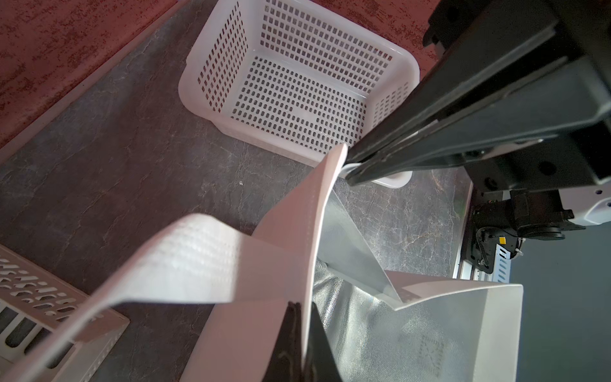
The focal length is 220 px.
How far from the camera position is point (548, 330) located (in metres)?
0.455

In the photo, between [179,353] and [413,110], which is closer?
[413,110]

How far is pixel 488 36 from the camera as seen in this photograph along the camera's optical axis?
0.076 meters

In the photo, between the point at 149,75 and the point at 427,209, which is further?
the point at 427,209

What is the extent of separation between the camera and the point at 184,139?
1.177ft

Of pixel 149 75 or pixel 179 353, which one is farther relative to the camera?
pixel 149 75

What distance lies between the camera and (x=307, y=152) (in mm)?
296

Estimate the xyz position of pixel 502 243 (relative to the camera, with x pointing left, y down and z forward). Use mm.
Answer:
(-429, 107, 481)

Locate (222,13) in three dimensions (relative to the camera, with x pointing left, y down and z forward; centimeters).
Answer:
(12.4, -24.8, 32.0)

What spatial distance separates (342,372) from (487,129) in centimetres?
38.1

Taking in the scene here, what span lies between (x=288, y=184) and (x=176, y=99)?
24.0cm

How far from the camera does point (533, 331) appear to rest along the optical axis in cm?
44.5

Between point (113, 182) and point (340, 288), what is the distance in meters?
0.380

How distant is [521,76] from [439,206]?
0.442 m

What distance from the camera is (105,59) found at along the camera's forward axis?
0.373 m

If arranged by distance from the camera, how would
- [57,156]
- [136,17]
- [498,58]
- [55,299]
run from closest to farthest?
[498,58] → [55,299] → [57,156] → [136,17]

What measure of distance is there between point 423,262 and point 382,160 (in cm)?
40.7

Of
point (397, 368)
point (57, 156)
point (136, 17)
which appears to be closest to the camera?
point (57, 156)

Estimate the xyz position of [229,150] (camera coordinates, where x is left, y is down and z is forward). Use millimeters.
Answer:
(132, -67, 375)

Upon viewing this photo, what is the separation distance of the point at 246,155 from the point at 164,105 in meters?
0.159

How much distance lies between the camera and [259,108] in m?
0.405

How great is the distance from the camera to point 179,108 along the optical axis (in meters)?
0.370

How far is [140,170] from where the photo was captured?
1.078ft
